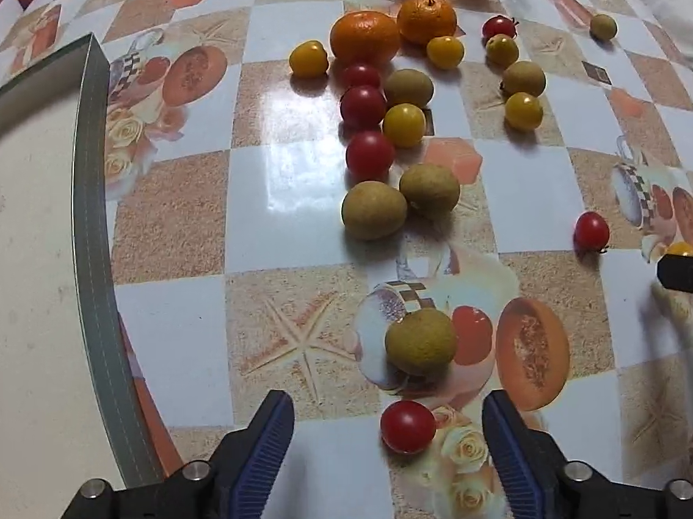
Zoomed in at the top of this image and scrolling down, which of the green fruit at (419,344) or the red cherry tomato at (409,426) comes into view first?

the green fruit

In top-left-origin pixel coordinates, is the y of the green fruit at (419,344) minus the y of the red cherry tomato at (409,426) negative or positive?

negative

